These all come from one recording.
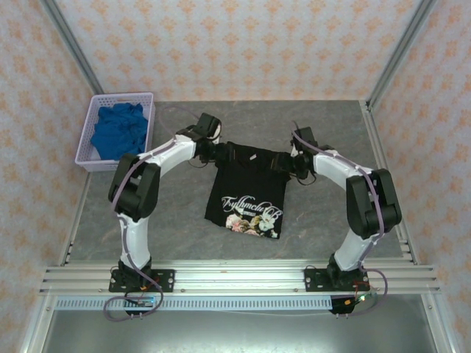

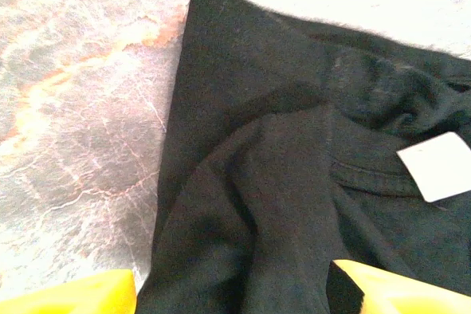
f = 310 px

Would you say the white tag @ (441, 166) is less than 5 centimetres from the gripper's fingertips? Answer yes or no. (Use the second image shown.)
No
